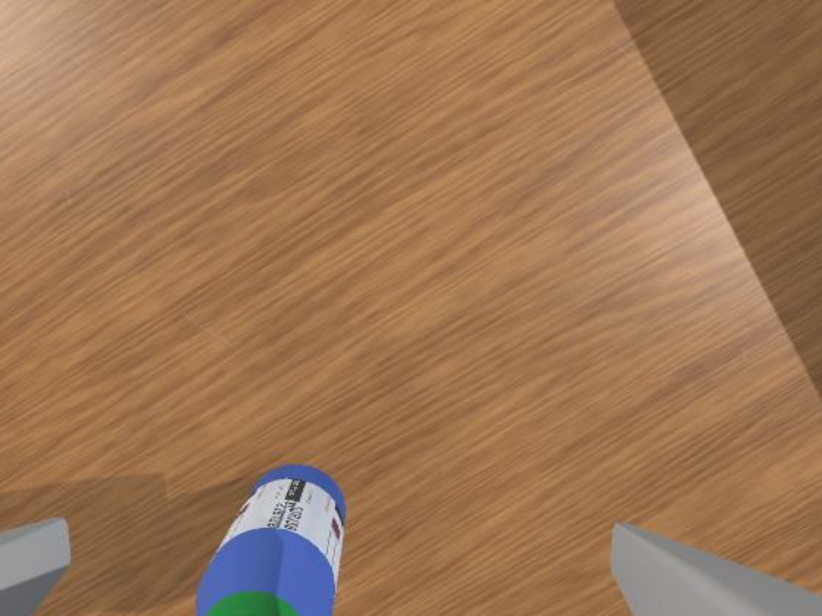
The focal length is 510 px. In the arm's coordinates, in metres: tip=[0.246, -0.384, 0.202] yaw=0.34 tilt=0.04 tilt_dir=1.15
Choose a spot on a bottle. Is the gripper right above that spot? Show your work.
Bottle: pixel (271, 581)
Spot straight below the gripper: (361, 392)
Offset right in the picture ≈ -0.022 m
Offset up in the picture ≈ -0.037 m
Picture right, in the arm's axes = (cos(yaw), sin(yaw)) = (cos(0.34), sin(0.34)) = (0.943, 0.333)
Picture up, in the arm's axes = (-sin(yaw), cos(yaw)) = (-0.333, 0.943)
Move = offset right × picture right + offset up × picture up = -0.022 × (0.943, 0.333) + (-0.037) × (-0.333, 0.943) = (-0.008, -0.042) m
Goal = tip + move = (0.246, -0.384) + (-0.008, -0.042) = (0.238, -0.426) m
Distance to move = √((-0.008)² + (-0.042)²) = 0.043 m
Lined up (within 0.02 m)? 0.043 ≥ 0.02, so no
